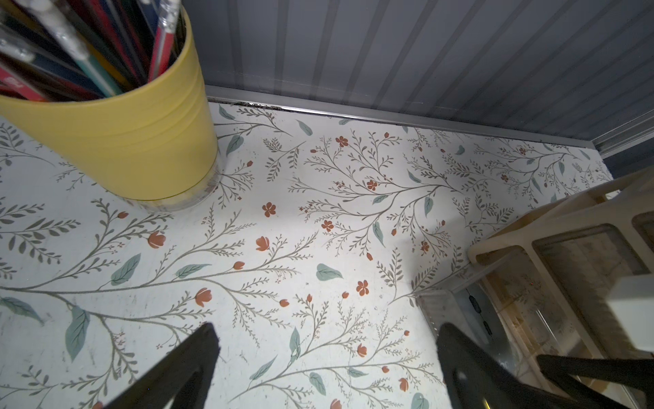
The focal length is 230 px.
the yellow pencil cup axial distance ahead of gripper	0.080 m
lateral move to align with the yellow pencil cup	left: 0.115 m
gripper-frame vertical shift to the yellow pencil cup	up: 0.057 m
